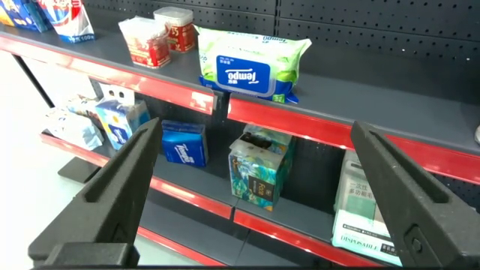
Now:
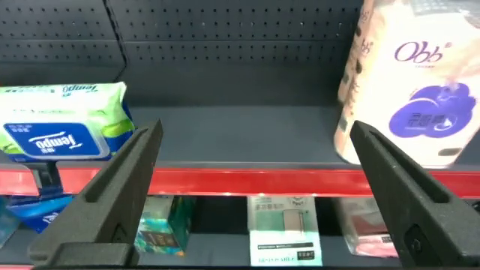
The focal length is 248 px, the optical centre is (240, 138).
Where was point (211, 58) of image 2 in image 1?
[351, 44]
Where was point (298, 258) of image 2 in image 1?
[382, 249]
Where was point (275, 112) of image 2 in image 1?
[412, 99]
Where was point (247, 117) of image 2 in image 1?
[384, 96]
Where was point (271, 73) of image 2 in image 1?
[409, 67]
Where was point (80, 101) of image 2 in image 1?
[274, 48]
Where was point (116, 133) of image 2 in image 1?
[285, 79]
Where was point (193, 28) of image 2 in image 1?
[345, 15]
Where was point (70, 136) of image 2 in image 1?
[254, 73]
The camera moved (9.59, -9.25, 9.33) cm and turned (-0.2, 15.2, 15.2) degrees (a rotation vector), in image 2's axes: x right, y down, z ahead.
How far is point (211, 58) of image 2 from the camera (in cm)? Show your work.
In image 1: (351, 44)
Lens distortion: small
Corrected for the turn = (351, 44) rotated by (0.2, -15.2, -15.2) degrees = (254, 33)
Shift in x = 254 - 211 = 43 px
Pixels from centre = 254 - 240 = 14 px
Depth = (focal length * move right - pixels from centre * move ahead) / shift = (248 * 9.59 - 14 * 9.33) / 43 = (2378.32 - 130.62) / 43 = 2247.7 / 43 = 52.3 cm
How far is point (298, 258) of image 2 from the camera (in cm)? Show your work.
In image 1: (382, 249)
Lens distortion: small
Corrected for the turn = (382, 249) rotated by (0.2, -15.2, -15.2) degrees = (325, 207)
Shift in y = 207 - 258 = -51 px
Pixels from centre = 207 - 138 = 69 px
Depth = (focal length * move down - pixels from centre * move ahead) / shift = (248 * (-9.25) - 69 * 9.33) / (-51) = (-2294 - 643.77) / (-51) = -2937.77 / (-51) = 57.6 cm
